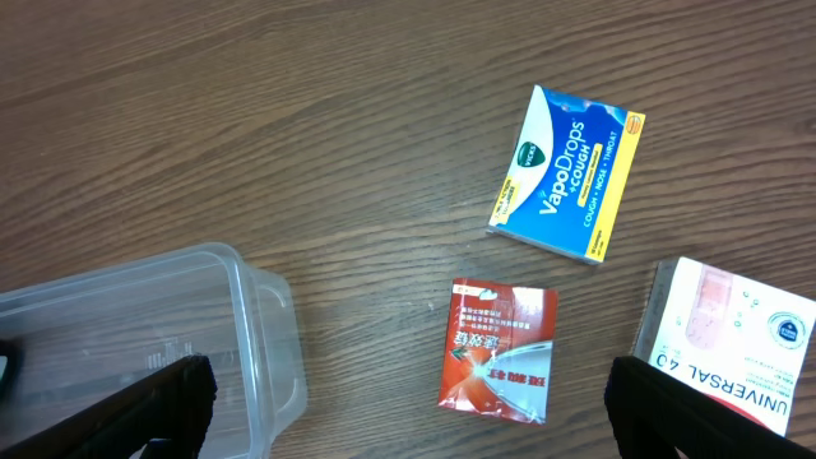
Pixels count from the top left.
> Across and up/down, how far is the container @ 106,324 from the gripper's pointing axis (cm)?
left 25.4 centimetres and down 14.8 centimetres
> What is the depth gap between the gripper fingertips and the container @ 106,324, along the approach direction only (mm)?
approximately 209 millimetres
